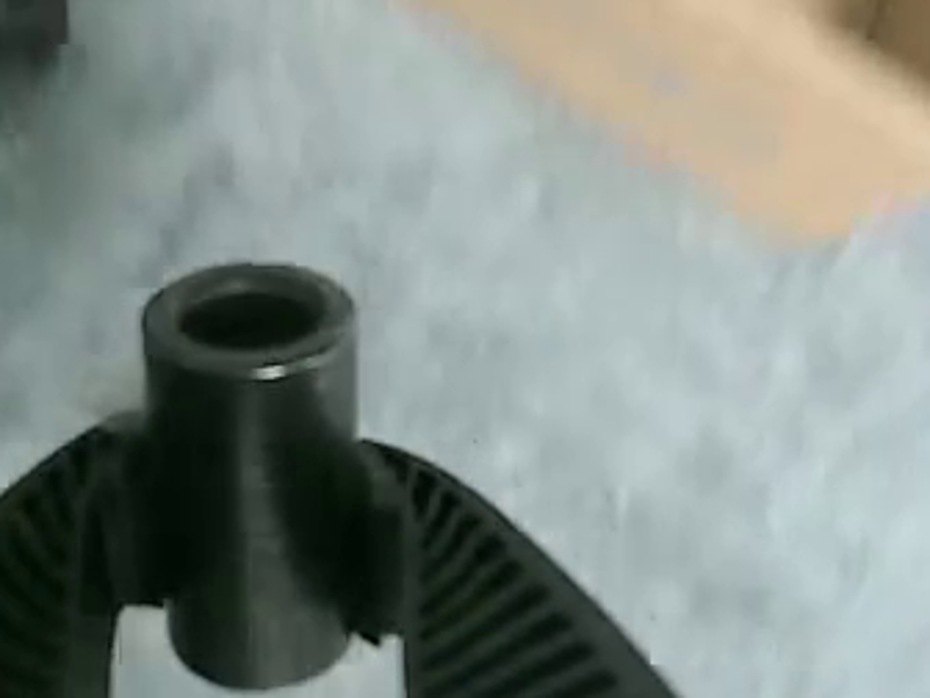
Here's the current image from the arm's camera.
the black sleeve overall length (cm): 4.0
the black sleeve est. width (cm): 2.2
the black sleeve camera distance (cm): 10.8
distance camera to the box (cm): 25.4
